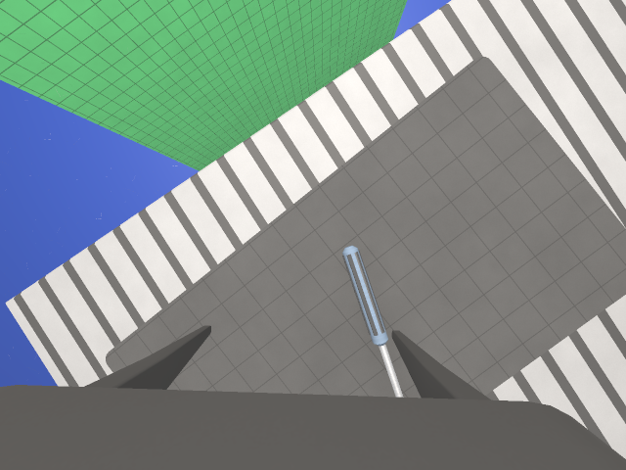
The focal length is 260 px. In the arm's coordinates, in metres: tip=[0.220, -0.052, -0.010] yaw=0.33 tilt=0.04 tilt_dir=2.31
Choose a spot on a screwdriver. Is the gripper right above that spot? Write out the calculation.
Screwdriver: pixel (370, 308)
Spot straight below the gripper: (308, 297)
Error right in the picture ~ 0.046 m
Error up in the picture ~ -0.003 m
Picture right, in the arm's axes = (cos(yaw), sin(yaw)) = (cos(0.33), sin(0.33)) = (0.946, 0.324)
Picture up, in the arm's axes = (-sin(yaw), cos(yaw)) = (-0.324, 0.946)
Move = error right * picture right + error up * picture up = 0.046 * (0.946, 0.324) + (-0.003) * (-0.324, 0.946) = (0.044, 0.012) m
Target = tip + move = (0.220, -0.052) + (0.044, 0.012) = (0.264, -0.040) m
Length of the move = sqrt(0.044**2 + 0.012**2) = 0.046 m
Lined up (within 0.02 m)? 0.046 >= 0.02, so no
